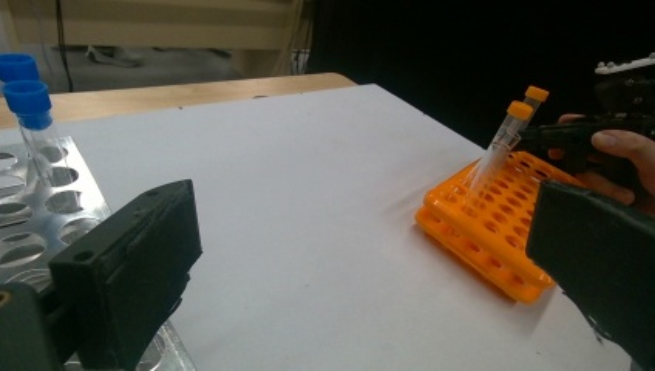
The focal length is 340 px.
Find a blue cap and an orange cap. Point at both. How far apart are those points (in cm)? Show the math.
Blue cap: at (25, 93), depth ≈ 15.1 cm
Orange cap: at (519, 110), depth ≈ 32.9 cm
Offset across the image ≈ 32.8 cm
Depth offset = 32.9 - 15.1 = 17.8 cm
Total distance = sqrt(offset across the image^2 + depth offset^2) = sqrt(32.8^2 + 17.8^2) = 37.3 cm
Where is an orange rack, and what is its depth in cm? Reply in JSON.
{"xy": [481, 228], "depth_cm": 29.2}
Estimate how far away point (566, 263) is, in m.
0.079
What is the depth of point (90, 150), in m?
0.313
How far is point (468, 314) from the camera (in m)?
0.277
